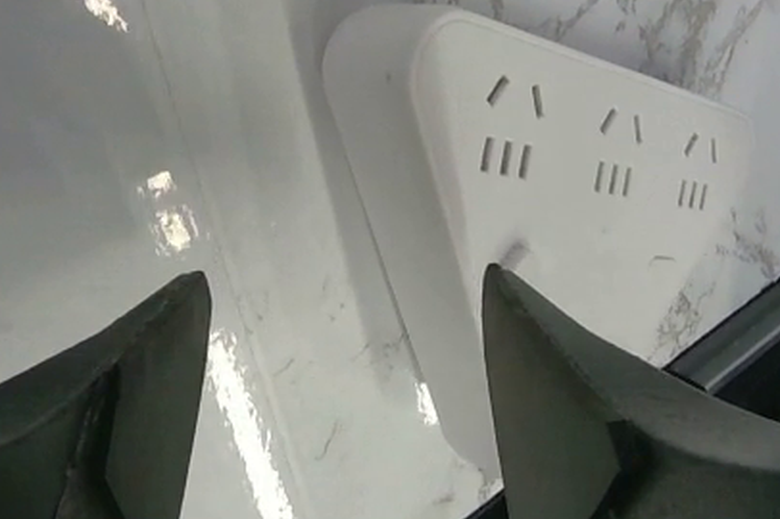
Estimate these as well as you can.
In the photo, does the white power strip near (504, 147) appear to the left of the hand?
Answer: No.
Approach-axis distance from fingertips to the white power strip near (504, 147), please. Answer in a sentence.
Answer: Along where the gripper points, the separation between its tips and the white power strip near (504, 147) is 3.4 centimetres.
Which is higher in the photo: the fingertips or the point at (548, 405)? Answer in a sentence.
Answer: The fingertips are higher in the photo.
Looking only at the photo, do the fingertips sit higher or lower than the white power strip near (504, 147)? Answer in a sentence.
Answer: In the photo, the fingertips appear lower than the white power strip near (504, 147).
